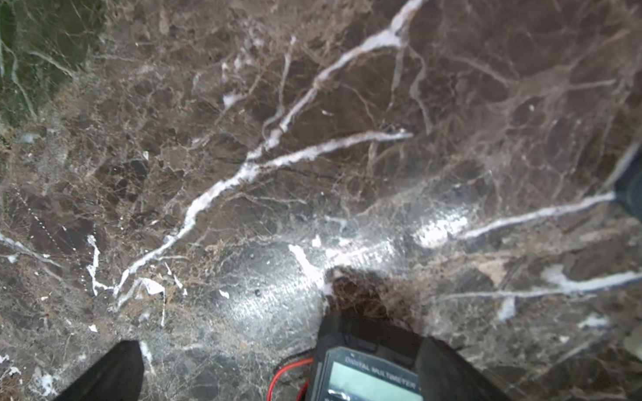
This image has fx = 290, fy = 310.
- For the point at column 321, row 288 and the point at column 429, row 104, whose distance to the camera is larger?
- the point at column 321, row 288
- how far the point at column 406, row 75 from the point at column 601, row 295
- 149 mm
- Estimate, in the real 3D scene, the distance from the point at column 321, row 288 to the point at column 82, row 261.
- 178 mm
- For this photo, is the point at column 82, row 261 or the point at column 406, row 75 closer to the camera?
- the point at column 406, row 75
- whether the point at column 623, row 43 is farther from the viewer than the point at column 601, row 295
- no
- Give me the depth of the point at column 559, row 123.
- 160 mm
